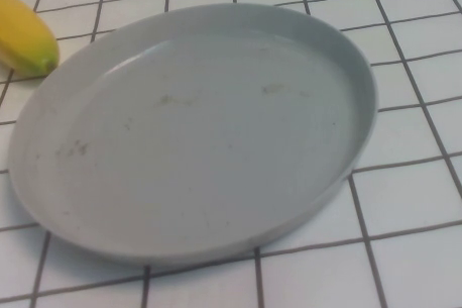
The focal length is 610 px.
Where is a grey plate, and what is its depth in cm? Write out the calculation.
Location: (187, 132)
Endpoints: (9, 173), (375, 98)
Apparent size = √((375 − 9)² + (173 − 98)²) = 374 px
Actual size ≈ 18.9 cm
Distance from the camera = focal length × actual size / apparent size = 610 × 18.9 / 374 = 30.8 cm
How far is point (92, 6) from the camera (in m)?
0.45
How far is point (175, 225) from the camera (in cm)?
29.1
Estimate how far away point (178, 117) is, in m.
0.35
